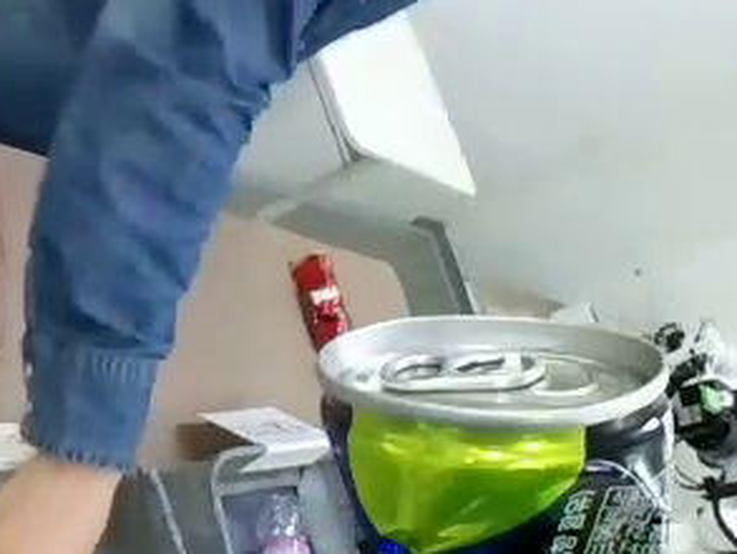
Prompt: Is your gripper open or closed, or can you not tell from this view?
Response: can't tell from this view

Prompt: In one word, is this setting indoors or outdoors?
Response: indoors

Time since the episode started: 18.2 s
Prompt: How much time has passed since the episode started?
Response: 18.2 seconds

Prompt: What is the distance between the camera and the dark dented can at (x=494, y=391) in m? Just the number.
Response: 0.12

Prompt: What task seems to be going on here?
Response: A drink can seems to be being handled or moved near some other items.

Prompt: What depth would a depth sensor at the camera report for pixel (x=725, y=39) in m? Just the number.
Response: 3.44

